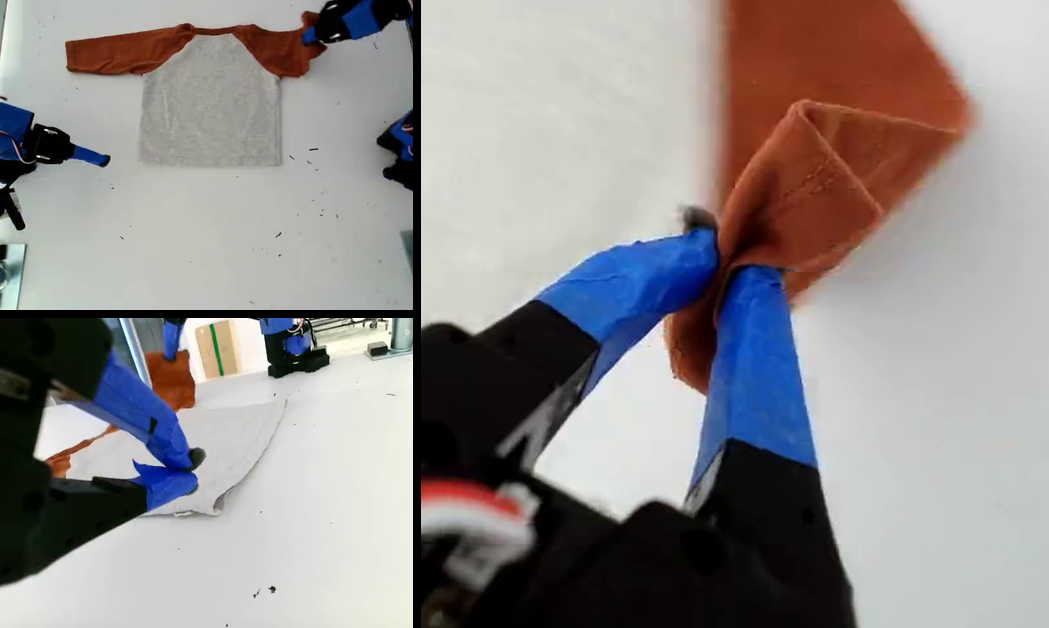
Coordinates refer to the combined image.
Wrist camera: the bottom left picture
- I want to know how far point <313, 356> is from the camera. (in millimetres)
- 561 millimetres.
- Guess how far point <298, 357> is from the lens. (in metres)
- 0.565 metres.
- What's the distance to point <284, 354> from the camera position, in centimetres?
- 57.0 centimetres.
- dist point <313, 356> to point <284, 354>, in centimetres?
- 5.4 centimetres.
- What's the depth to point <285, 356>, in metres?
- 0.571 metres.
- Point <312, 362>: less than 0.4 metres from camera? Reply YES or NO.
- NO.
